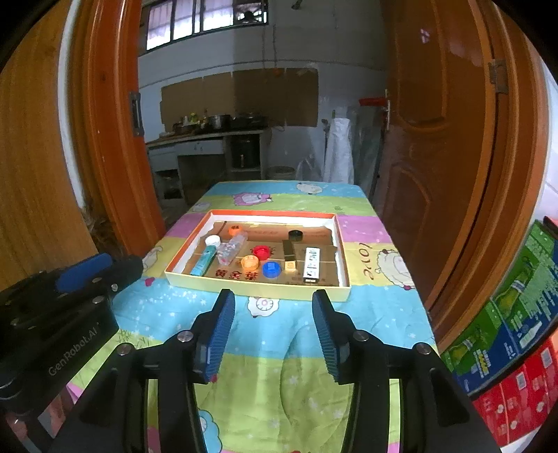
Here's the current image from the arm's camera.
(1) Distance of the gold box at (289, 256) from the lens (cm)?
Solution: ~37.3 centimetres
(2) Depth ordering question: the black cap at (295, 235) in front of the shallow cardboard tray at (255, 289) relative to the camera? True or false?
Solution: False
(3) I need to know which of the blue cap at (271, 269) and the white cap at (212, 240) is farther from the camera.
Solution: The white cap
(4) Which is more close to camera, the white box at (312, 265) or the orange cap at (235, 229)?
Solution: The white box
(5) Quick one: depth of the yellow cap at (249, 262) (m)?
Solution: ~0.378 metres
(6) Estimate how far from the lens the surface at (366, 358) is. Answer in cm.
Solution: ~6.6 centimetres
